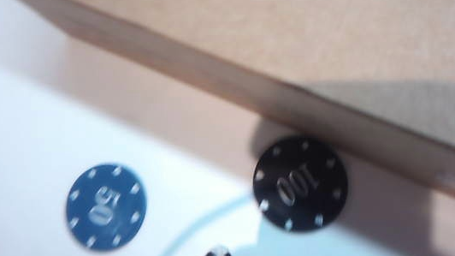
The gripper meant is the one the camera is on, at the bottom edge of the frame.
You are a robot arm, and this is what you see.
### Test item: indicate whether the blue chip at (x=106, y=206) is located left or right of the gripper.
left

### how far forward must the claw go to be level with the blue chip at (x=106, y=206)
6 cm

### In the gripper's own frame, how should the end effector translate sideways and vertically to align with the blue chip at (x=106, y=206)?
6 cm to the left and 5 cm down

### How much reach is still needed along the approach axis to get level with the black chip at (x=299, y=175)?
6 cm

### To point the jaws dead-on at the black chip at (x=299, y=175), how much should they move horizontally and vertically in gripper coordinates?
3 cm to the right and 3 cm down

